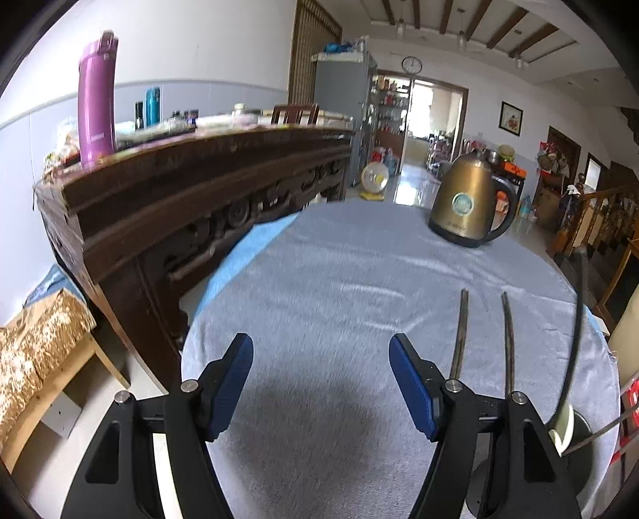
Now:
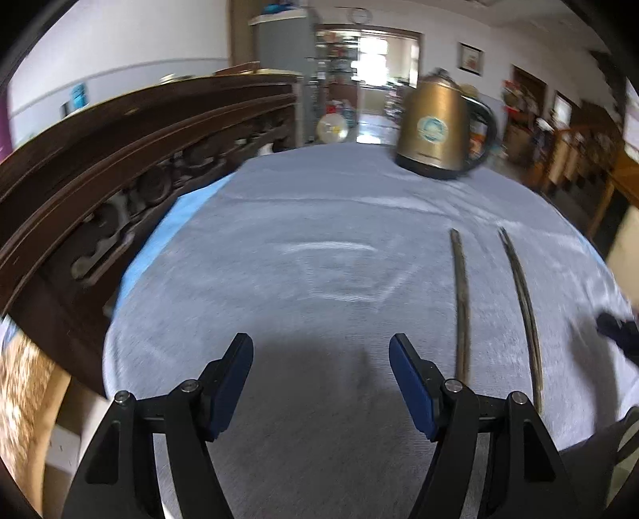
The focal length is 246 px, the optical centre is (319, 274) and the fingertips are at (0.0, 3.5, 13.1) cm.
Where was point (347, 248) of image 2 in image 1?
[385, 293]
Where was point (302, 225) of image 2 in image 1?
[352, 270]
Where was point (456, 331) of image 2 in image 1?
[452, 360]
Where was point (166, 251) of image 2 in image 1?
[248, 269]
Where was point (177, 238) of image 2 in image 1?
[257, 261]
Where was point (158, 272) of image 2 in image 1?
[242, 283]
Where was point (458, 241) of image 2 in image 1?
[466, 299]
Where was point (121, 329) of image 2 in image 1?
[209, 320]
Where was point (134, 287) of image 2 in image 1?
[221, 291]
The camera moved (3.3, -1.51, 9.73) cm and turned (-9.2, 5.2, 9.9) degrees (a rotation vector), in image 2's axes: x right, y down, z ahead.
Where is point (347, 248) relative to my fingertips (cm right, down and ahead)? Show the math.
Match in image 1: (385, 293)
Lens distortion: too large to triangulate
Depth by eye ~ 25.8 cm
Right of the camera = (x - centre x) * depth / focal length = (347 - 319) * 25.8 / 246 = 2.9 cm
Down from the camera = (y - centre y) * depth / focal length = (248 - 274) * 25.8 / 246 = -2.7 cm
Offset = (right, down, depth) - fingertips = (2.9, -2.7, 25.8) - (0.0, 3.5, 13.1) = (2.9, -6.2, 12.7) cm
Between the fingers? no
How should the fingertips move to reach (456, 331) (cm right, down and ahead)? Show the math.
Match in image 1: (452, 360)
Lens distortion: too large to triangulate
Depth by eye ~ 18.1 cm
Right of the camera ~ 11.7 cm
Down from the camera ~ 4.9 cm
Offset = (right, down, depth) - fingertips = (11.7, 4.9, 18.1) - (0.0, 3.5, 13.1) = (11.7, 1.4, 5.0) cm
Between the fingers? no
